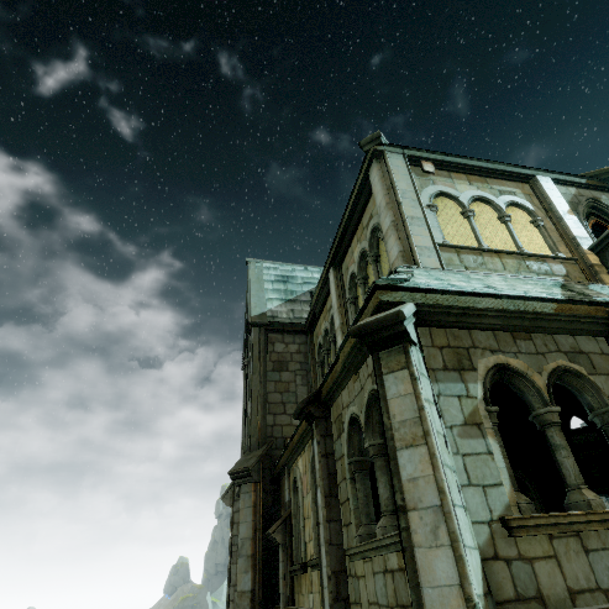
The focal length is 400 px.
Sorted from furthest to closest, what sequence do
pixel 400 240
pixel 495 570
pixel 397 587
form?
1. pixel 400 240
2. pixel 397 587
3. pixel 495 570

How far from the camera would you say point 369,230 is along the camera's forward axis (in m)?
10.4

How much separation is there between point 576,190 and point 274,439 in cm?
1214

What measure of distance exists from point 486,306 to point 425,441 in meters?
2.29

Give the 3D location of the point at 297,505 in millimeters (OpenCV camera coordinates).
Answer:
(-175, 5294, 10766)

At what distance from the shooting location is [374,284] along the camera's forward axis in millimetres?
5227

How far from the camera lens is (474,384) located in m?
5.09

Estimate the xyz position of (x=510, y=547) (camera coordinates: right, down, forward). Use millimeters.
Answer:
(2097, 2455, 4066)

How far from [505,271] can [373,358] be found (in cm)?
482

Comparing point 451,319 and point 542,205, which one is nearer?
point 451,319

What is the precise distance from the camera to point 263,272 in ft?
65.8

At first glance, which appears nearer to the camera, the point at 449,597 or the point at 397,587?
the point at 449,597

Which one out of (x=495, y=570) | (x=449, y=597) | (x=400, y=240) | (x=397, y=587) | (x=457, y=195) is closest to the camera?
(x=449, y=597)

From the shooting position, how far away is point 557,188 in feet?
33.9

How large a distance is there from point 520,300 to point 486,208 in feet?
15.5

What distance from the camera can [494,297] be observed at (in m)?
5.58

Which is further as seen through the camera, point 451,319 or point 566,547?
point 451,319

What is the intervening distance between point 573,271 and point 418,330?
5.61m

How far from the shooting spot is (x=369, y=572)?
18.2 feet

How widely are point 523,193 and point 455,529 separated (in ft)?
30.1

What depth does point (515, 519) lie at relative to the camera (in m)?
4.14

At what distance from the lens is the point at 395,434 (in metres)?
4.43

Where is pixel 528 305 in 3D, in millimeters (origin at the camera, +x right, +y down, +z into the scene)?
(3272, 9, 5664)
